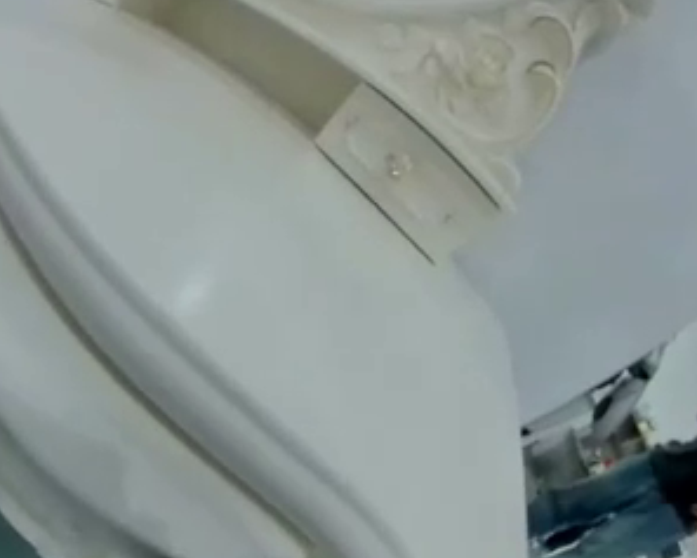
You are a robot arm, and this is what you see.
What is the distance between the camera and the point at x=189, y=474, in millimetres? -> 83 millimetres.
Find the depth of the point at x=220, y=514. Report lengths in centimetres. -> It's roughly 8.1 centimetres from the lens.
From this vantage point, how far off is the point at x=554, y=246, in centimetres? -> I'd estimate 46.0 centimetres.
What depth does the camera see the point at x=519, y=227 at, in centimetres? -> Looks like 46.6 centimetres.
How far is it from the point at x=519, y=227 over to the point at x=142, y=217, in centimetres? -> About 45.8 centimetres, straight-line.
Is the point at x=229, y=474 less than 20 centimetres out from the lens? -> yes
